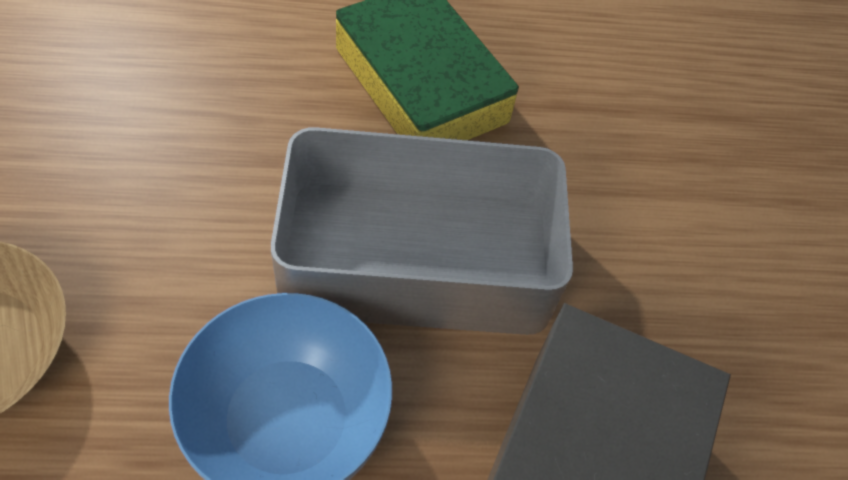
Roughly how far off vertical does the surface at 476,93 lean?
90°
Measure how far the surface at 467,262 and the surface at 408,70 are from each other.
124 millimetres
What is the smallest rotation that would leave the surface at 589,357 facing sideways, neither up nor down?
90°
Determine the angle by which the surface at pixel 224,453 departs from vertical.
55°
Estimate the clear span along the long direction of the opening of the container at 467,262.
144 millimetres
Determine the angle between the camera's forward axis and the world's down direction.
33°
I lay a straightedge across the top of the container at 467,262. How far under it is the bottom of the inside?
48 millimetres
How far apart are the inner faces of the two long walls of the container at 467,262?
85 millimetres
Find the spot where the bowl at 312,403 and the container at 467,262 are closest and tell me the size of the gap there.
6 millimetres
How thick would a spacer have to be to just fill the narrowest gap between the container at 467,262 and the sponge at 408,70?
23 millimetres
